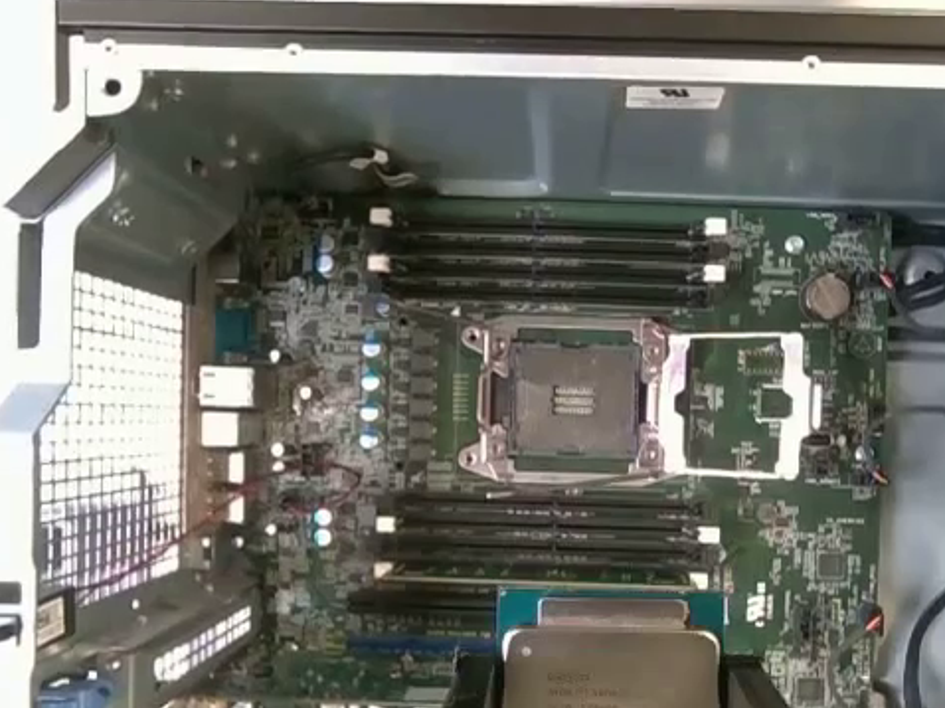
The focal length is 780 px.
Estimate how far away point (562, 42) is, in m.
0.208
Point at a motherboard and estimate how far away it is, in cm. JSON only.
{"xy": [598, 396], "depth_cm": 35.6}
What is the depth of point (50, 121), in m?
0.210
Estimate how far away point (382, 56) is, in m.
0.208
